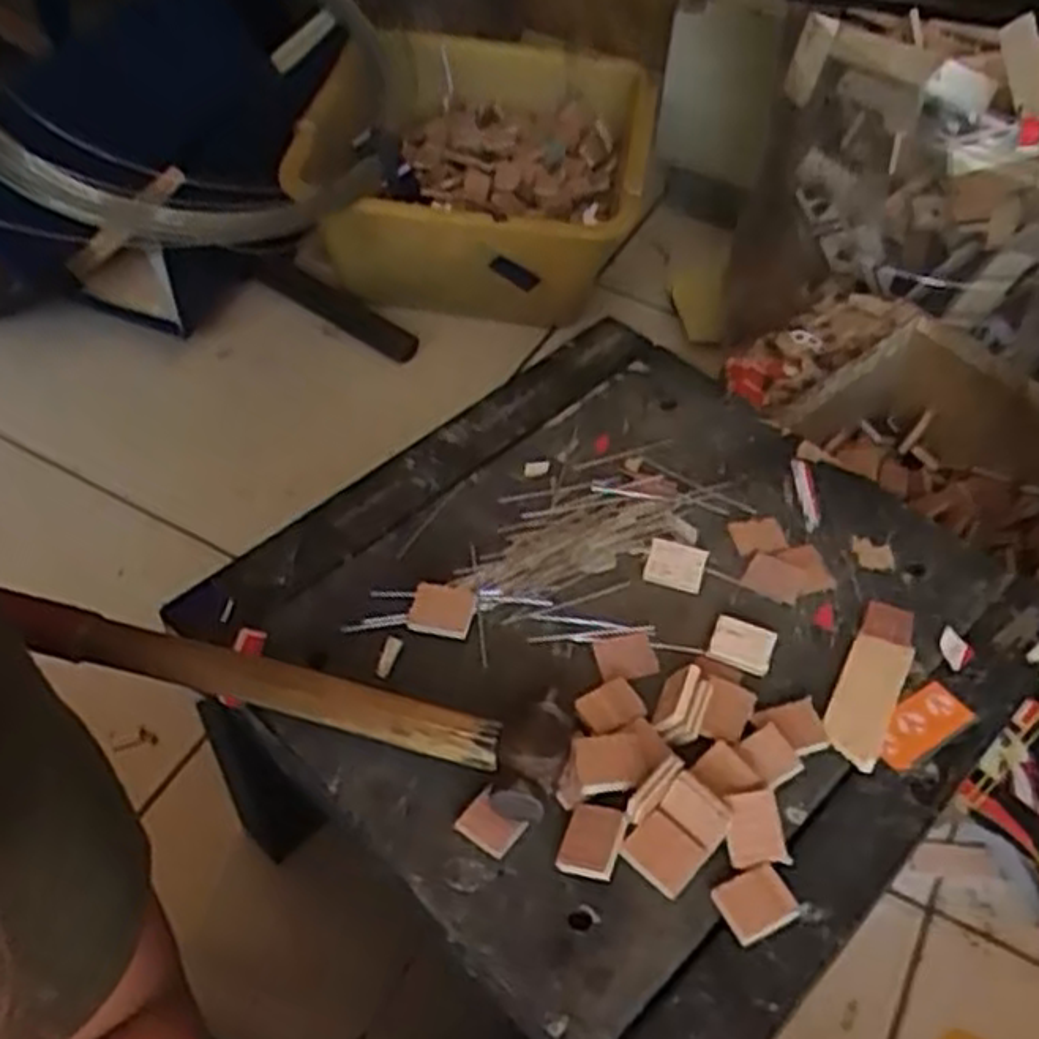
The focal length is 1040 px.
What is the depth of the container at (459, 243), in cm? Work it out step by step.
Edge pixels: (277, 178), (652, 178)
Actual size ≈ 31.7 cm
Apparent size = 652 - 277 = 375 px
Depth = focal length × actual size / apparent size = 1040 × 31.7 / 375 = 87.9 cm
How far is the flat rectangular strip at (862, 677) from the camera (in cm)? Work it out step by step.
Edge pixels: (899, 607), (844, 757)
Actual size ≈ 6.3 cm
Apparent size = √((899 - 844)² + (757 - 607)²) = 160 px
Depth = focal length × actual size / apparent size = 1040 × 6.3 / 160 = 41.0 cm
